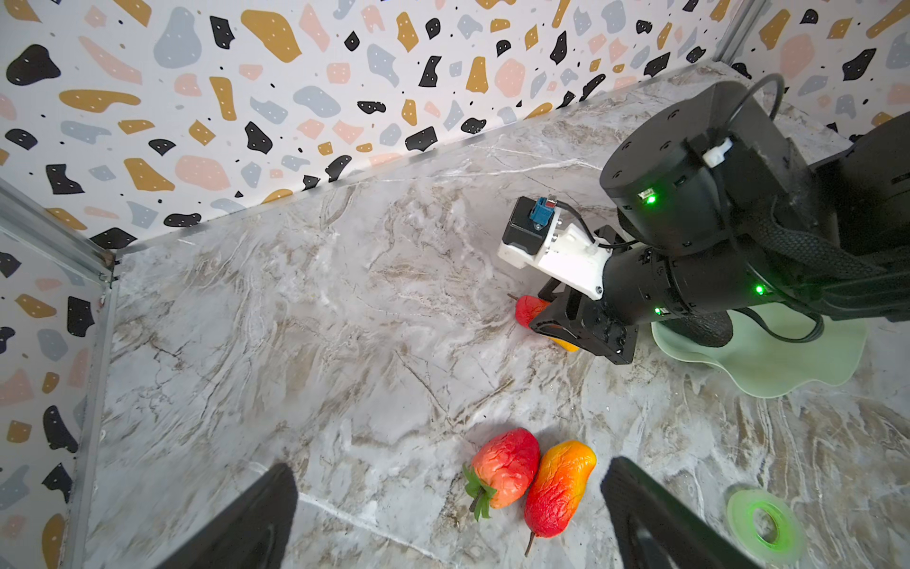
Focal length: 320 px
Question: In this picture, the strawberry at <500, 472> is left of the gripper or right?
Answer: right

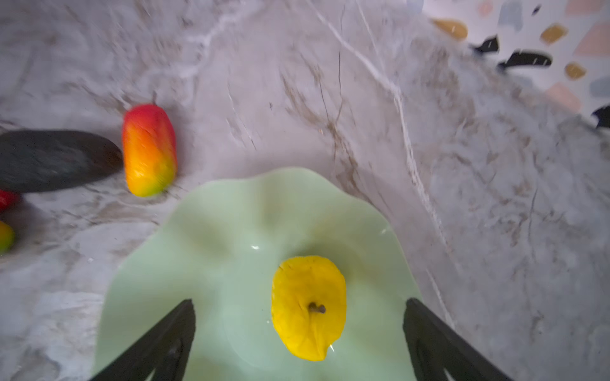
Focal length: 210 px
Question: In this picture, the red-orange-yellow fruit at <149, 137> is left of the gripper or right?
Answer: left

